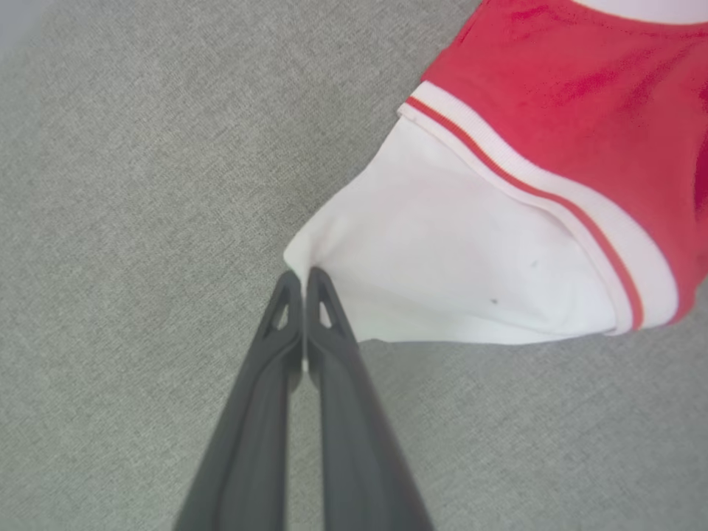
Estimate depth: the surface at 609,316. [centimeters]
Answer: ~13.8 cm.
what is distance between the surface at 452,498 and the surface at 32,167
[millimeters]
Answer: ~275 mm.
